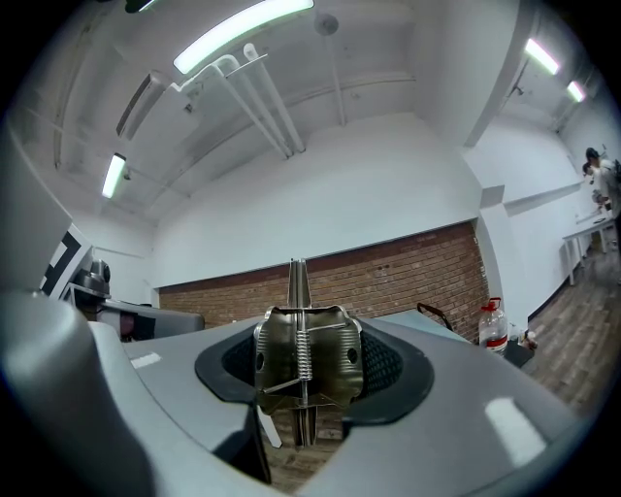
Measure how much further back the point at (232, 300) is relative to the point at (378, 172). Answer in m.
=> 0.4
Measure how much further back the point at (218, 262) is relative to the point at (344, 174). Answer in m.
=> 0.3
Estimate depth: the point at (243, 233). Answer in m.
=> 1.7
how far away is the point at (352, 214) from the camera in this shot
Answer in m.
=> 1.3
I'm wondering how far the point at (243, 233) is from the point at (357, 114). Answer in m.
=> 2.1
